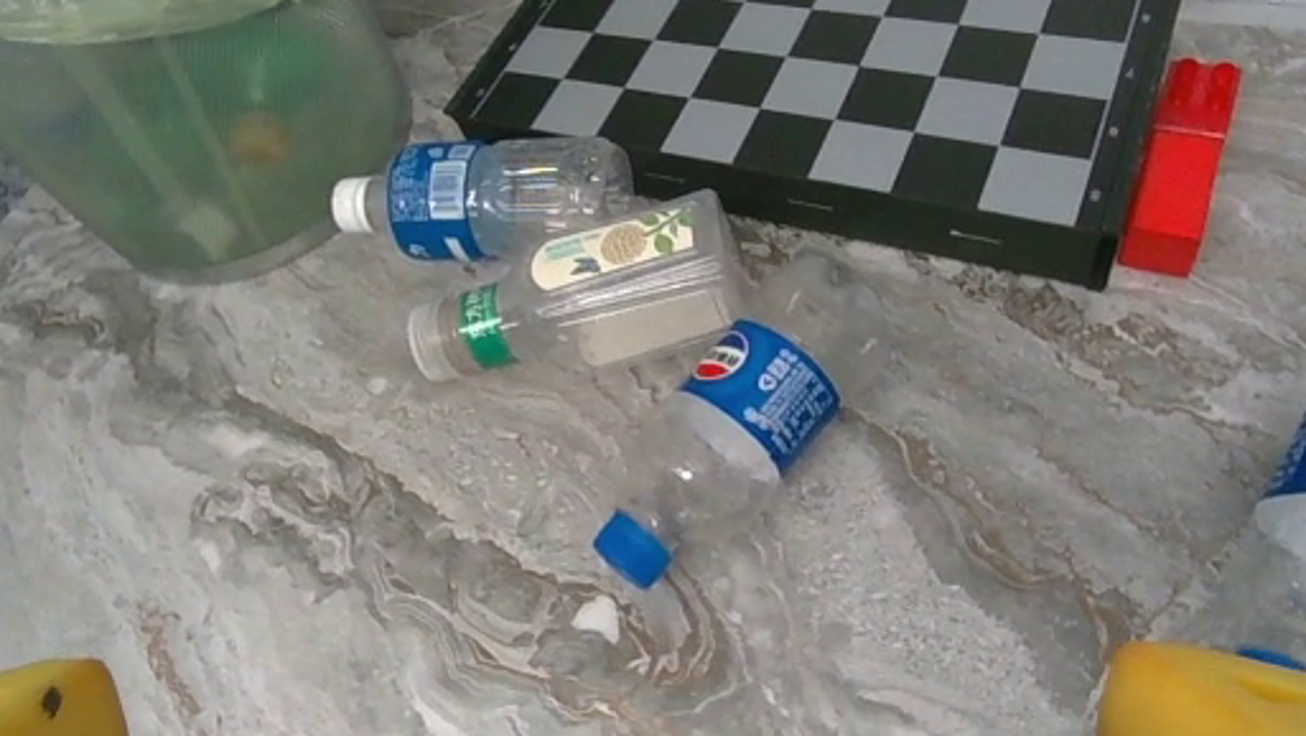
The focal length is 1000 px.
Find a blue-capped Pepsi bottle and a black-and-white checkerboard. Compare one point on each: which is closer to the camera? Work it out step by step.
Blue-capped Pepsi bottle: at (709, 462), depth ≈ 39.5 cm
Black-and-white checkerboard: at (945, 105), depth ≈ 48.4 cm
Compare the depths: 39.5 < 48.4
Answer: blue-capped Pepsi bottle
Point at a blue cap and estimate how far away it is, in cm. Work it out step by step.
Pixel: (630, 546)
Edge pixels: (606, 523), (660, 578)
Span in the image = √((660 − 606)² + (578 − 523)²) = 77 px
Actual span ≈ 3.0 cm
Depth = focal length × actual span / span in the image = 1000 × 3.0 / 77 = 39.0 cm
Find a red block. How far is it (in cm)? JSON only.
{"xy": [1167, 227], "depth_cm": 42.8}
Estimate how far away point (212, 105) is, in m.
0.492
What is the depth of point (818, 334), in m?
0.409
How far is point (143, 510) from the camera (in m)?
0.510
